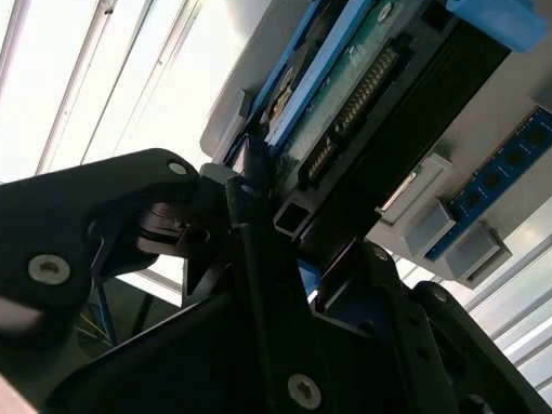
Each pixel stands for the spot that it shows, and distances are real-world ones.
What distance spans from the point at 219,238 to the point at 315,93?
61 mm

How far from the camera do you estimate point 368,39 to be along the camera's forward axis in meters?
0.12

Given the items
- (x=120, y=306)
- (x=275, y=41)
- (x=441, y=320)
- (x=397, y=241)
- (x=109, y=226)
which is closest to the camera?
(x=109, y=226)

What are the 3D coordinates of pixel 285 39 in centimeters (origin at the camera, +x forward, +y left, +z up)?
(22.9, -0.5, 9.0)

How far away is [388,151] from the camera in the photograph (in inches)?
3.98

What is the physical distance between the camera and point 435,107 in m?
0.10

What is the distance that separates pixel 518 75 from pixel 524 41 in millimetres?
176

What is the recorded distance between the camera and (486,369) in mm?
106

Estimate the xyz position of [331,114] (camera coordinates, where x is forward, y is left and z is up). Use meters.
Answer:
(0.116, -0.015, 0.025)

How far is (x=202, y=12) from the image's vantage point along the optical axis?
0.23 meters

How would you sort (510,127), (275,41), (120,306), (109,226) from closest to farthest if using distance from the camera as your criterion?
1. (109,226)
2. (275,41)
3. (510,127)
4. (120,306)

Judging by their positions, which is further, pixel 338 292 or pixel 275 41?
pixel 275 41

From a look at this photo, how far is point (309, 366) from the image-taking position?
0.235 ft

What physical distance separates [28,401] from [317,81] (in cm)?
11.8

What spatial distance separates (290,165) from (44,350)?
0.08m

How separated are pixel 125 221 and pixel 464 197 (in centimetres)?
22.6

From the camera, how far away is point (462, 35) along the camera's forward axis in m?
0.09

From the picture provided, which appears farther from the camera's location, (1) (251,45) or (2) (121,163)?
(1) (251,45)

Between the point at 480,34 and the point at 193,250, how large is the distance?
83mm

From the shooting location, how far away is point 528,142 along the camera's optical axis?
24.2 centimetres

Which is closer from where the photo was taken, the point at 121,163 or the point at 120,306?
the point at 121,163

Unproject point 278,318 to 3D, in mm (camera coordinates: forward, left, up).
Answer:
(78, 0, -20)

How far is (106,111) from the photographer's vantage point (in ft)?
0.85
